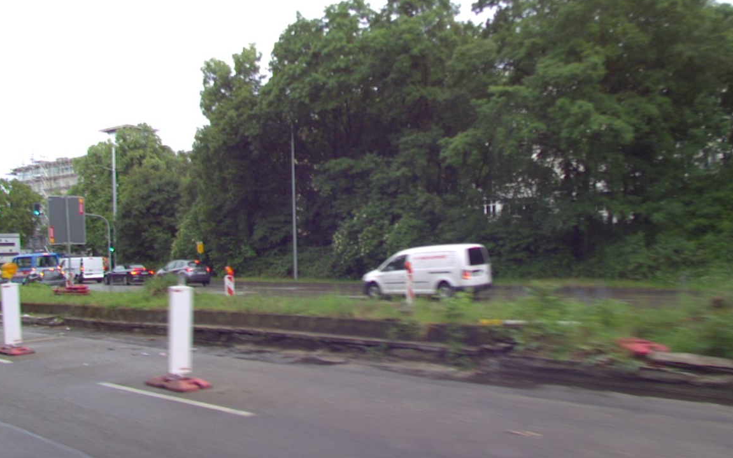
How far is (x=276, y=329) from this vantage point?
12.4 meters

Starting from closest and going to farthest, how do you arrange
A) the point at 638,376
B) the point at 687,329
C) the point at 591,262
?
the point at 638,376 < the point at 687,329 < the point at 591,262

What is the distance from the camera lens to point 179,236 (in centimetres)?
4991

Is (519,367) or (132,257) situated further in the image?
(132,257)

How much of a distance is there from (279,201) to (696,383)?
40.7 m

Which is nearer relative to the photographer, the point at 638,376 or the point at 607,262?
the point at 638,376

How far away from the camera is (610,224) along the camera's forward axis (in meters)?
30.4

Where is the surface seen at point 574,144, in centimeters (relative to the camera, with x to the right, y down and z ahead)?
(802, -317, 2523)

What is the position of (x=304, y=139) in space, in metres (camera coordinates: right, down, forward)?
(-5.13, -7.10, 52.26)

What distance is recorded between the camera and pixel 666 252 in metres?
25.6

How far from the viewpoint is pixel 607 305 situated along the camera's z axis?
9581 mm

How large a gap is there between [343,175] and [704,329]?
112ft

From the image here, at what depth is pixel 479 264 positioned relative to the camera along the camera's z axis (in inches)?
786

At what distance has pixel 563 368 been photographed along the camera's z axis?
8454 millimetres

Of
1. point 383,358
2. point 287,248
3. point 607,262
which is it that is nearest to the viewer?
point 383,358

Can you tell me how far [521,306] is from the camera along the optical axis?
1113 centimetres

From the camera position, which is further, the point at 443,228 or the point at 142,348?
the point at 443,228

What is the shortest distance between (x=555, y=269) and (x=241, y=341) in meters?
20.9

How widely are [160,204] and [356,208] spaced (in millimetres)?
24049

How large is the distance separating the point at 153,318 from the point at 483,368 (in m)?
8.94

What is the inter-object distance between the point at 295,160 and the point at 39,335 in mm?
31893

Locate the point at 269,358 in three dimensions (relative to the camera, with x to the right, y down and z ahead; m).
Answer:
(-1.74, 2.25, 11.20)

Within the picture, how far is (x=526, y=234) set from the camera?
30769mm
